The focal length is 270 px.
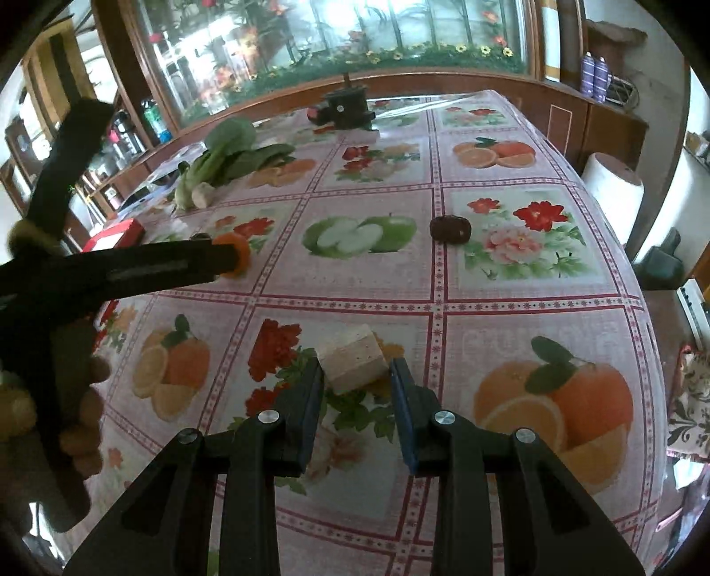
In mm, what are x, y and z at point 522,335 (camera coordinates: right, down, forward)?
(86, 20, 118)

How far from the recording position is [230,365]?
15.3 cm

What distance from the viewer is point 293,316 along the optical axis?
0.543 ft

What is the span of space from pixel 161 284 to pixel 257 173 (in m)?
0.267

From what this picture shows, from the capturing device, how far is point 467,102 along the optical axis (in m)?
0.323

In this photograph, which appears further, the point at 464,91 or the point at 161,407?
the point at 464,91

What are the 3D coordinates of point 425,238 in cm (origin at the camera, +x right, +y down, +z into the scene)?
(4.9, -3.9, 17.9)

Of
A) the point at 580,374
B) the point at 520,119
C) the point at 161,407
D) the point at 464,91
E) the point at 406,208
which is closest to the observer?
the point at 580,374

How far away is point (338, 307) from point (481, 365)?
3.43 inches

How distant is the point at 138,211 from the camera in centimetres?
38.5

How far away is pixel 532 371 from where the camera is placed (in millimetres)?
106

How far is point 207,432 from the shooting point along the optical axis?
128mm

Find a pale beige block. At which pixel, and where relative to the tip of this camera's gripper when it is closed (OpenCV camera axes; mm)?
(353, 361), offset (-1, -8, -16)

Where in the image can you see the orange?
[243,260]

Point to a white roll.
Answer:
(613, 182)

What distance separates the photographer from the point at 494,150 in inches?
8.78

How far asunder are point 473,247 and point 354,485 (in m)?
0.151

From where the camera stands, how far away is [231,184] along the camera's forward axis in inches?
12.17

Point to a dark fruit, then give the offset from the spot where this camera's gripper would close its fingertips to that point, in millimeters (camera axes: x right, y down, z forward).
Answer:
(451, 228), offset (60, -78, 30)

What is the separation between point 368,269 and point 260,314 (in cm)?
7.7

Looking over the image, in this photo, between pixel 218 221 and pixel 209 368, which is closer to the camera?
pixel 209 368
